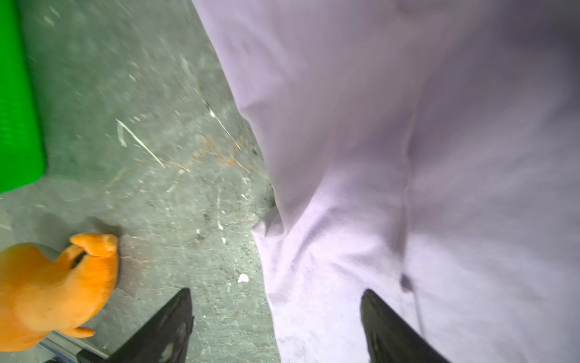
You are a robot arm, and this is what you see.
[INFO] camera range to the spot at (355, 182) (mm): 137
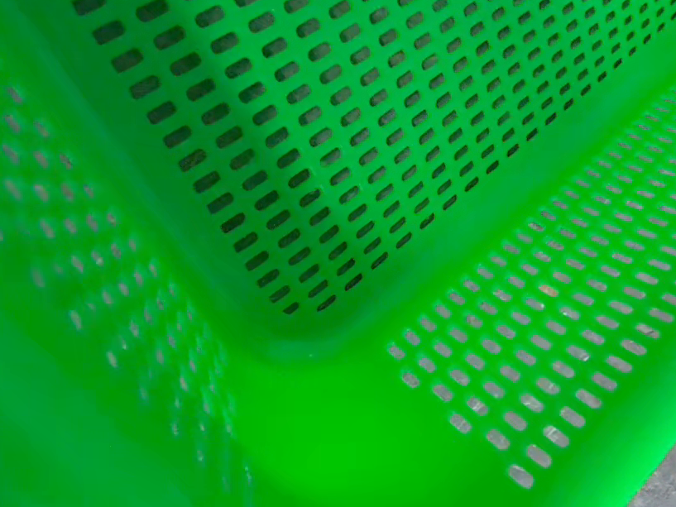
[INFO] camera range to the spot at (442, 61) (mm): 176
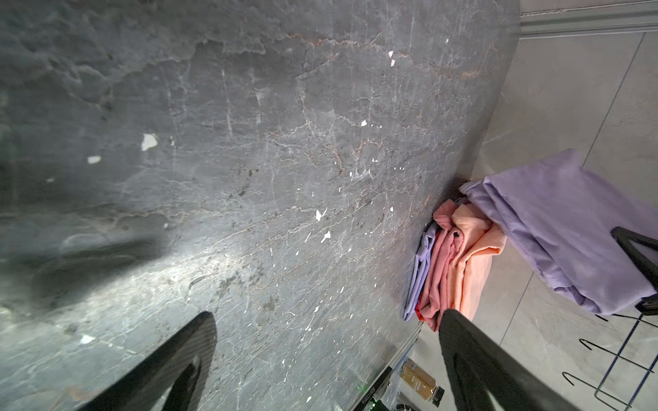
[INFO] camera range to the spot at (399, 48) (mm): 187
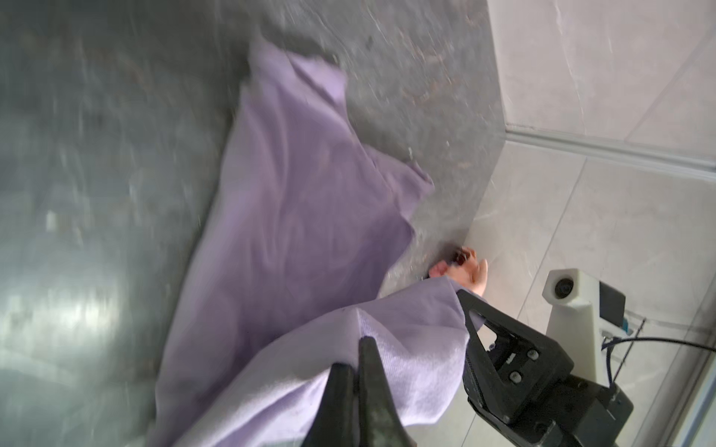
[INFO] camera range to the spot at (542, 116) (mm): 597
